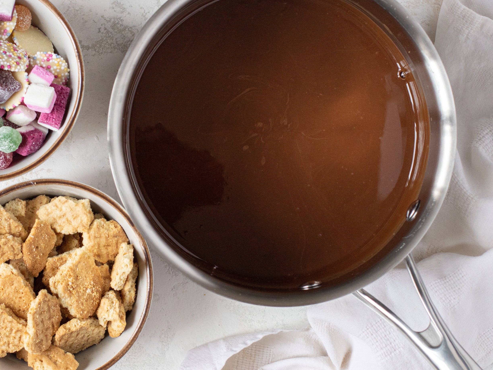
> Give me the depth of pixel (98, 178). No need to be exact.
0.38 m.
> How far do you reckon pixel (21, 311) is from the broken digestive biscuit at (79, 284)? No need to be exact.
0.04 m.
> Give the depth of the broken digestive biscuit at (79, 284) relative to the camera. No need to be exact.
0.34 m.
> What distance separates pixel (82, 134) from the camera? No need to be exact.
0.38 m.
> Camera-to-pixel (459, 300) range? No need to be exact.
0.38 m.
